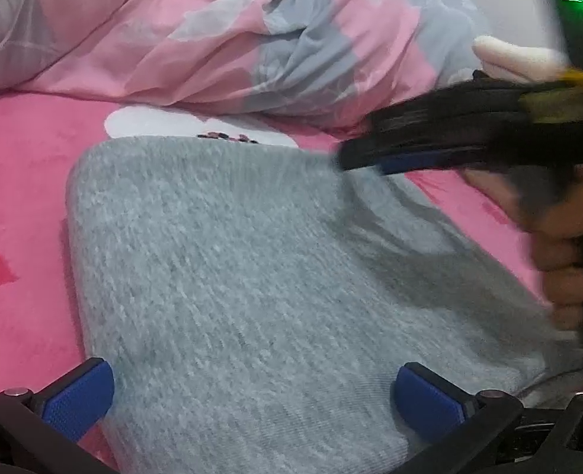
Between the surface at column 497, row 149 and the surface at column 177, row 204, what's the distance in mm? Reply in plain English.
The estimated distance from the surface at column 177, row 204 to the surface at column 497, row 149 is 146 millimetres.
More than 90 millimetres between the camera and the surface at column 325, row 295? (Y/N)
Y
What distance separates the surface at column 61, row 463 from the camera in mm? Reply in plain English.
Along the camera's viewing axis, the surface at column 61, row 463 is 61 millimetres out.
